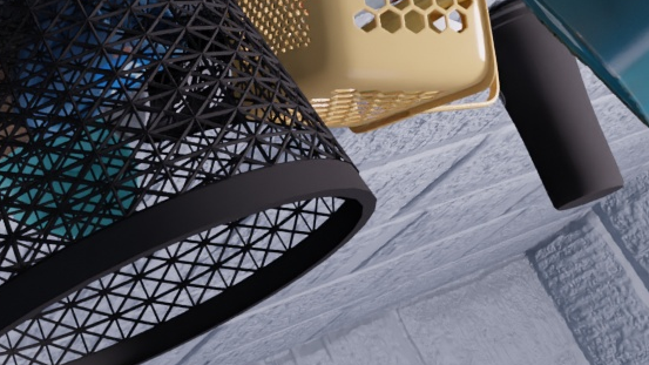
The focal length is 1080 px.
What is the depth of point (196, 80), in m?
0.785
